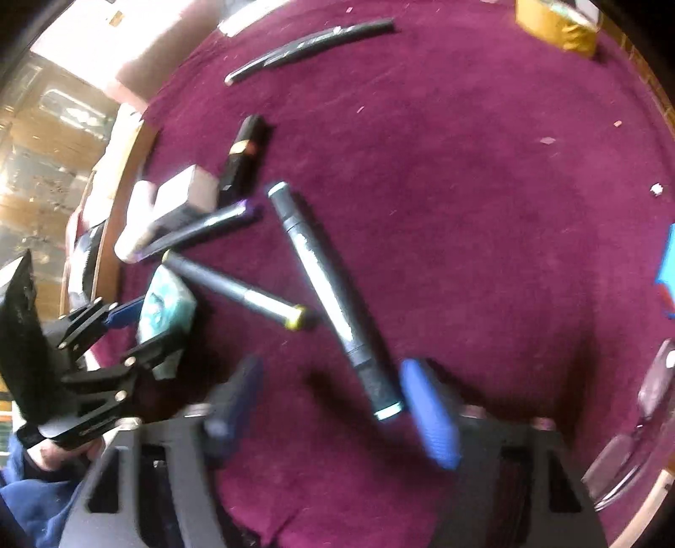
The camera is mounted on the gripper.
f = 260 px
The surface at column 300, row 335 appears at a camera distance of 0.146m.
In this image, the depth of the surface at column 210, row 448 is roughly 0.060m.
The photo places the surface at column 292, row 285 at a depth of 0.153m.
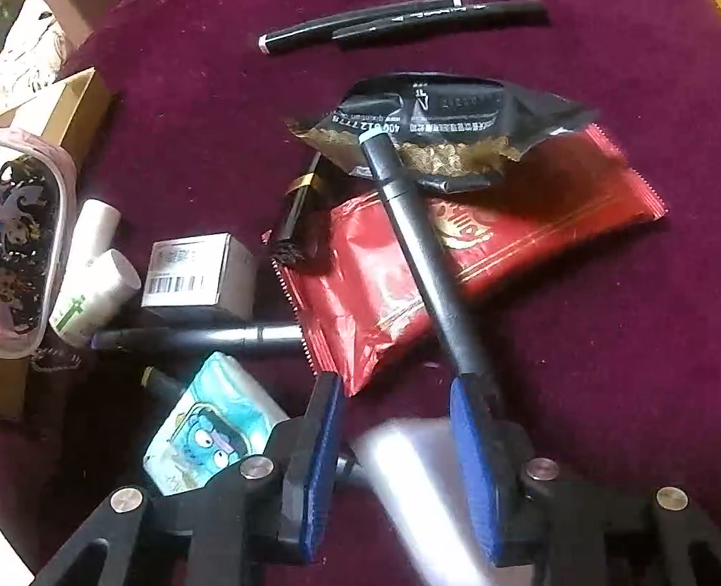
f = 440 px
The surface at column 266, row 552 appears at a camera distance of 0.070m.
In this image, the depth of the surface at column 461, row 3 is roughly 0.244m.
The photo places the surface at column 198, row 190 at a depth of 0.256m.
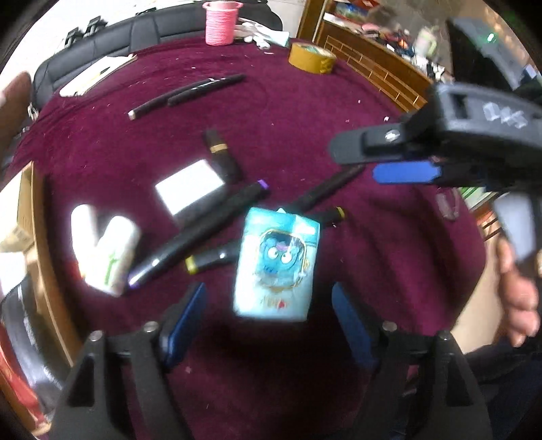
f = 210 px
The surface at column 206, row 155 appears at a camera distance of 0.213m.
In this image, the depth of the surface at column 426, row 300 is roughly 0.179m.
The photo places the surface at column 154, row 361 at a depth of 0.052m.
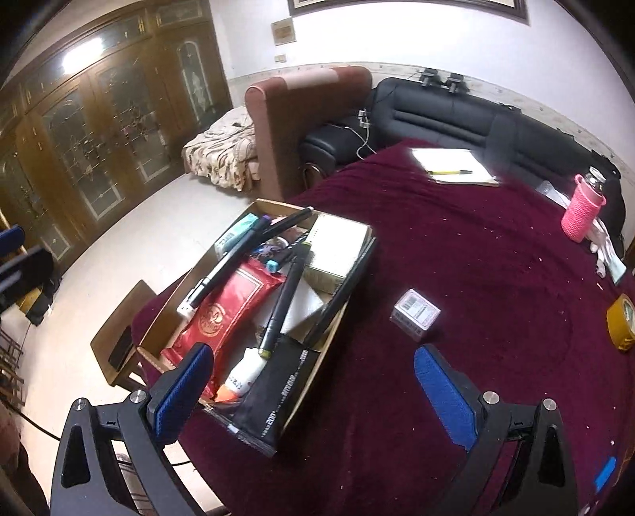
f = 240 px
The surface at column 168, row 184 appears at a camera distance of 2.489m.
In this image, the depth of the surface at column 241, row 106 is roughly 2.285m.
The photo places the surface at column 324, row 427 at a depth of 0.215m.
